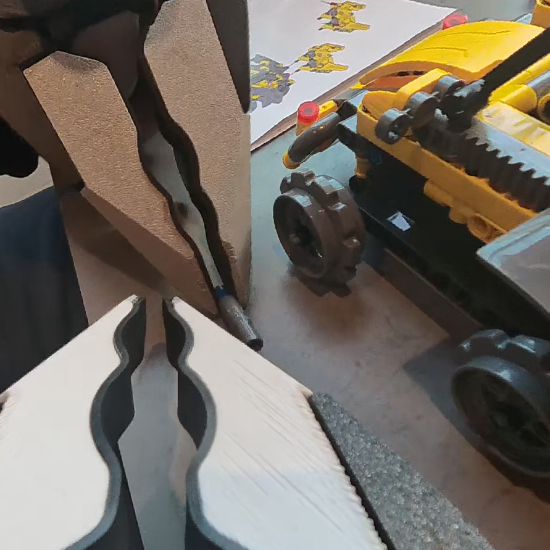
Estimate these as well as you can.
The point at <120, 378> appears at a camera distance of 96mm.
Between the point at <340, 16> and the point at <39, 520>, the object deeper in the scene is the point at <340, 16>.
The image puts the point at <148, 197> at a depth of 166mm.
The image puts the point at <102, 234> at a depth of 222mm.
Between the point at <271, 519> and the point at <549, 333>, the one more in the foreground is the point at <271, 519>.
